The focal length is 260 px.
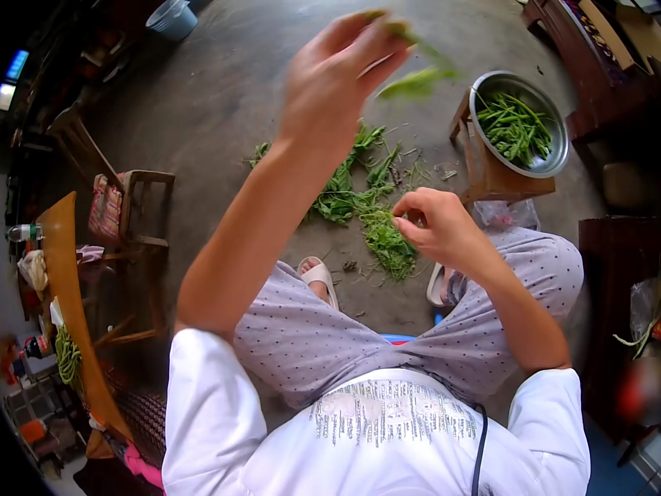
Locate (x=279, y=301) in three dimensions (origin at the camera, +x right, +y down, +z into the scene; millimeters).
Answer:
(-85, 87, 409)

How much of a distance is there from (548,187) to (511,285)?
0.43 metres

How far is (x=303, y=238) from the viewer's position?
2.813ft

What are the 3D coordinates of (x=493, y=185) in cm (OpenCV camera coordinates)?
(35.0, -13.7, 45.7)

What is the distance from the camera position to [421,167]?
2.461ft

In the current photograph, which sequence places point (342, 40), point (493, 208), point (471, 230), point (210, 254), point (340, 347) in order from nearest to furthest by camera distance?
point (342, 40) < point (210, 254) < point (471, 230) < point (340, 347) < point (493, 208)

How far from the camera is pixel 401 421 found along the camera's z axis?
23.7 cm

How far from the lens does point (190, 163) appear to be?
924 millimetres

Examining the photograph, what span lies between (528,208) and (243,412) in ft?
2.89

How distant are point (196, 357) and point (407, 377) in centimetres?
34.3

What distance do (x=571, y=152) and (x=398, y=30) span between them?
1.07 meters

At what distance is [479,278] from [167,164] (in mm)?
1264

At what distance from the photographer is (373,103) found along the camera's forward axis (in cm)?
78.0

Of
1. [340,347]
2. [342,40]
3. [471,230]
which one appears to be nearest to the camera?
[342,40]

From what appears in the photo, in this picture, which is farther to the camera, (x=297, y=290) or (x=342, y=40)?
(x=297, y=290)

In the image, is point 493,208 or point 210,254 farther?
point 493,208

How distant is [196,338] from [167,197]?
1016 millimetres

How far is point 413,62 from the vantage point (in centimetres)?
71.2

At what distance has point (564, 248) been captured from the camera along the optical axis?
0.24 metres

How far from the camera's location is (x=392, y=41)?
0.14 m

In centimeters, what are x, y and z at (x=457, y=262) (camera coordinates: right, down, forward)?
(12.7, 1.5, 23.3)

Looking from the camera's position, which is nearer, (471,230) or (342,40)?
(342,40)

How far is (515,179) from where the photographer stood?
43.8cm
